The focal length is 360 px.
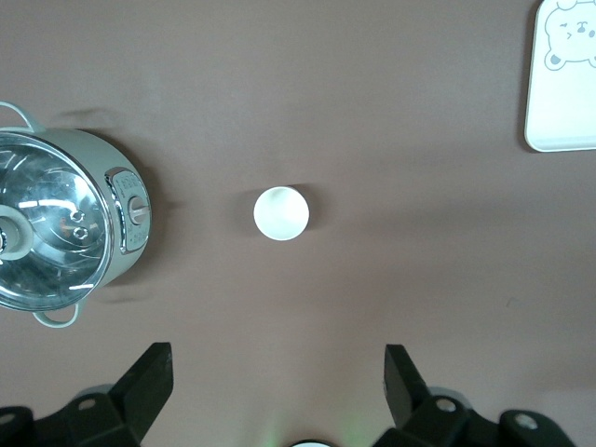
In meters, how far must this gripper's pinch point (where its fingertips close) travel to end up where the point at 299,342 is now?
0.506

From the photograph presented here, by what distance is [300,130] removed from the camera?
55.9cm

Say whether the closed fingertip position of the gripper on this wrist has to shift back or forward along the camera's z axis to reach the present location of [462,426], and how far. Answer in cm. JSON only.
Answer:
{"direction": "back", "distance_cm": 6.8}

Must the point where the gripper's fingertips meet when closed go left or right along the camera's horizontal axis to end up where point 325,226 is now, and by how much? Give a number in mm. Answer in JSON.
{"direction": "right", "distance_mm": 51}

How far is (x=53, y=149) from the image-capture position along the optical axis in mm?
438

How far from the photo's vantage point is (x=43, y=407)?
2.291 feet

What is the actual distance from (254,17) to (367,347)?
1.866ft

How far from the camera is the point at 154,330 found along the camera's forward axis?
2.135ft

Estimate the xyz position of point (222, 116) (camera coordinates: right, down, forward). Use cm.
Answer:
(-12.2, -17.1, 55.6)

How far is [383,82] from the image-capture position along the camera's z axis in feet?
1.766

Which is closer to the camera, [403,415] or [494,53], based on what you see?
[403,415]

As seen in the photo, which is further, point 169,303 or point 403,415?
point 169,303

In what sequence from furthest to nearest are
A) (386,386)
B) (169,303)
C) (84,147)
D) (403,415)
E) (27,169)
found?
1. (169,303)
2. (27,169)
3. (84,147)
4. (386,386)
5. (403,415)

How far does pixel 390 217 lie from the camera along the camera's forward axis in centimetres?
58.9

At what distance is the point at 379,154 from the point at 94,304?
0.558m

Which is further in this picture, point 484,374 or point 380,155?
point 484,374

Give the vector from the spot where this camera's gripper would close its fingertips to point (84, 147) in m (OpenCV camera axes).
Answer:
(-0.281, -0.169, 0.316)

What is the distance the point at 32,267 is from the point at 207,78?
384mm

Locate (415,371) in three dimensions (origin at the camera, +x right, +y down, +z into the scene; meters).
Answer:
(0.039, 0.049, 0.123)

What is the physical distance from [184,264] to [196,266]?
21mm

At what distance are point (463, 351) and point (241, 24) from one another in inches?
25.75

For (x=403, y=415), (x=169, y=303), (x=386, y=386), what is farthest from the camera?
(x=169, y=303)

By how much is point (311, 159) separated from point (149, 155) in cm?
25.9

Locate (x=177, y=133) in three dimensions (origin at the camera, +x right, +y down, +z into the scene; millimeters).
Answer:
(-194, -147, 565)

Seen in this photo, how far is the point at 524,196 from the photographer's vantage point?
0.574 m

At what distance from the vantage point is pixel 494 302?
620 mm

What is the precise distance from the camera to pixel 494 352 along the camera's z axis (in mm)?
644
